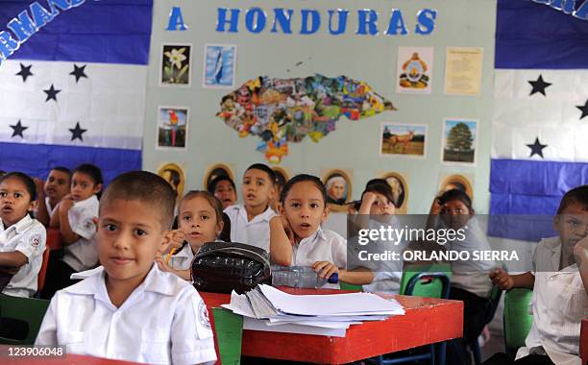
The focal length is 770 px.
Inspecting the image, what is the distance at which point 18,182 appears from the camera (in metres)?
3.69

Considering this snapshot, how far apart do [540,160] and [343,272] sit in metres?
2.81

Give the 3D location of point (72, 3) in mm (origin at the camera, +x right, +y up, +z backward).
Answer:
(-1455, 1177, -5031)

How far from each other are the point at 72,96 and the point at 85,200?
111 centimetres

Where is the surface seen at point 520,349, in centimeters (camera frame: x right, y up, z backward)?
(74, -54, -250)

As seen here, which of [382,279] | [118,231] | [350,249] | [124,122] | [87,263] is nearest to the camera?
[118,231]

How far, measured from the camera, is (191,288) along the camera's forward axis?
1.52 meters

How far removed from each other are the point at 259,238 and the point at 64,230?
51.5 inches

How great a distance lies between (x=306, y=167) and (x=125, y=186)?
150 inches

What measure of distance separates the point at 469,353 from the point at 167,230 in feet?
8.63

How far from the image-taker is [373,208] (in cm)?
408

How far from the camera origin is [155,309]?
1472 millimetres

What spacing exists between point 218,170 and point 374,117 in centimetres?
115

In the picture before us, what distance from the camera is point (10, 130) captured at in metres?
5.68

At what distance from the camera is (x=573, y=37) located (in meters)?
4.99

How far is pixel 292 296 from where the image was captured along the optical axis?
1795 mm

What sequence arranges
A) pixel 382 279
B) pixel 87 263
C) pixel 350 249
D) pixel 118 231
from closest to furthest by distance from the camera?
pixel 118 231 < pixel 350 249 < pixel 382 279 < pixel 87 263

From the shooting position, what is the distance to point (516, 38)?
5078mm

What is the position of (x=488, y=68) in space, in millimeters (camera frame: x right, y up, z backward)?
(1290, 755, -5078)

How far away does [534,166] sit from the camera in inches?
198

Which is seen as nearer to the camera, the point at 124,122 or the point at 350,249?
the point at 350,249

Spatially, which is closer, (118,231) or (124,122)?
(118,231)

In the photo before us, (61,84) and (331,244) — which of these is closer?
(331,244)
